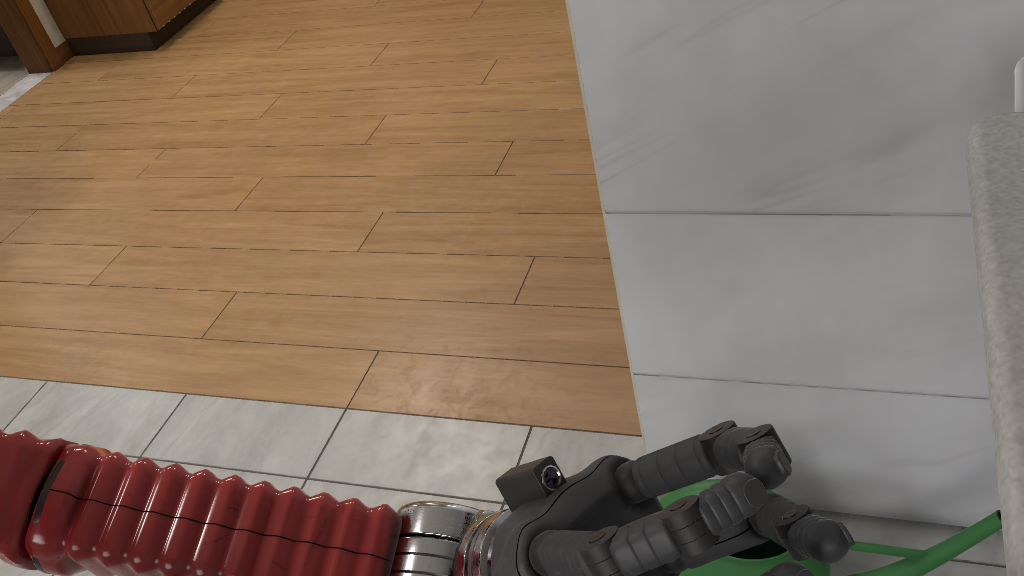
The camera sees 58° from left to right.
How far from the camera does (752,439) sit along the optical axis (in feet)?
1.185

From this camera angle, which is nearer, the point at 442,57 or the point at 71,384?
the point at 71,384

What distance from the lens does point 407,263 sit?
2.236 metres

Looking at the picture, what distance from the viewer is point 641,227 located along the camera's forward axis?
1.213 meters

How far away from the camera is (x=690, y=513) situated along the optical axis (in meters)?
0.324

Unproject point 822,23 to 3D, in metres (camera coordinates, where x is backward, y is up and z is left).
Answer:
(-0.969, 0.276, -0.324)

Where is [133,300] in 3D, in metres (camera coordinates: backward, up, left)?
(-2.357, -0.032, 0.961)

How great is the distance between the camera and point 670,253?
1.227 metres

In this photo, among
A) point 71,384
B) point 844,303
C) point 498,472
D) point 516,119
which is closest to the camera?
point 844,303

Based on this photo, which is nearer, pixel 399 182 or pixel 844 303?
pixel 844 303

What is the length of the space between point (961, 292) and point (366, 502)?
105.5 centimetres

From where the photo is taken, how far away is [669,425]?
1.452 metres

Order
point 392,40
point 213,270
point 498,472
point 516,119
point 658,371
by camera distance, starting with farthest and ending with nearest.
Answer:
point 392,40, point 516,119, point 213,270, point 498,472, point 658,371

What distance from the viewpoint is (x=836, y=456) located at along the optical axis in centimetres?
138.7

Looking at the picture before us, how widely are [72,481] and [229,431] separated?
1.462 metres

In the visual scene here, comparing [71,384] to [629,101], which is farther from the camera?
[71,384]

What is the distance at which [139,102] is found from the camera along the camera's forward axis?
334.8 centimetres

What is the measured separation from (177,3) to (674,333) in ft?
10.244

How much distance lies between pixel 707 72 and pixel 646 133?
0.361 ft

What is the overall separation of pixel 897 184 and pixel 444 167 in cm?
162.7

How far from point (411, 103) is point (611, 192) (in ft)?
5.958

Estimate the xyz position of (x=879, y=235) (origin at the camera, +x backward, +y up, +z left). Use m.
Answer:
(-1.116, 0.063, -0.441)

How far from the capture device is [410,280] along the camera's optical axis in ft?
7.155
